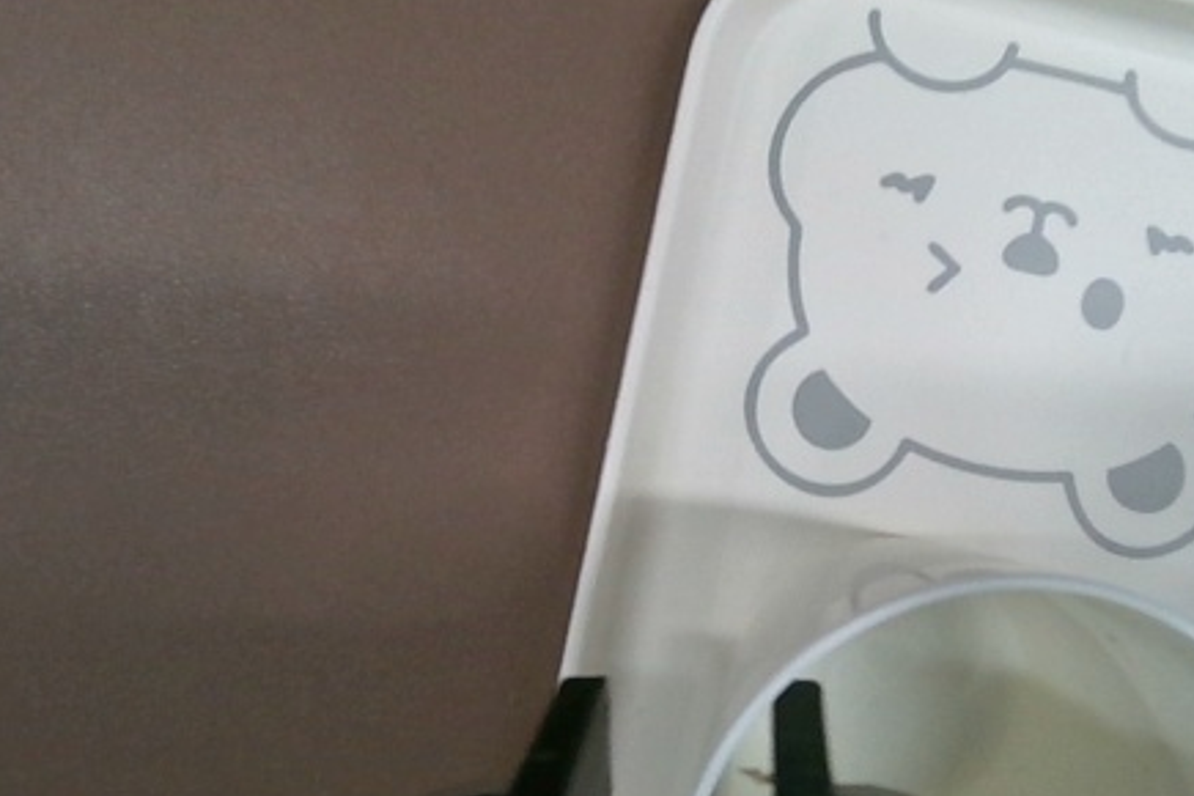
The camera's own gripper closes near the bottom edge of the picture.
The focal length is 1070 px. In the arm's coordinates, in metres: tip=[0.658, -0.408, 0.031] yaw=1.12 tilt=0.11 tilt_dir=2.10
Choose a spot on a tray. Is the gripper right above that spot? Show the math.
Tray: at (1192, 297)
Going straight down, the gripper lands at: (685, 779)
Error right in the image ≈ 0.098 m
Error up in the image ≈ 0.077 m
Image right, in the arm's axes = (cos(yaw), sin(yaw)) = (cos(1.12), sin(1.12)) = (0.436, 0.900)
Image up, in the arm's axes = (-sin(yaw), cos(yaw)) = (-0.900, 0.436)
Move = error right × image right + error up × image up = 0.098 × (0.436, 0.900) + 0.077 × (-0.900, 0.436) = (-0.027, 0.122) m
New position = tip + move = (0.658, -0.408) + (-0.027, 0.122) = (0.631, -0.286) m
Distance to move = √((-0.027)² + 0.122²) = 0.125 m
Lined up (within 0.02 m)? 0.125 ≥ 0.02, so no
